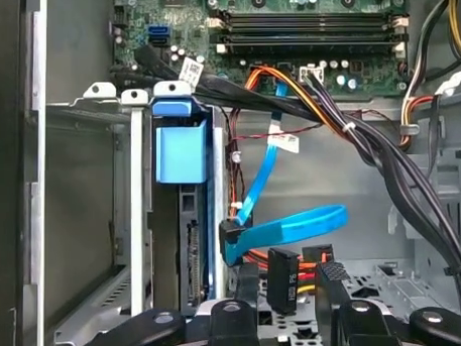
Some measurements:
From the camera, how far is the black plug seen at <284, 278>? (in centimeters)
approximately 16.2 cm
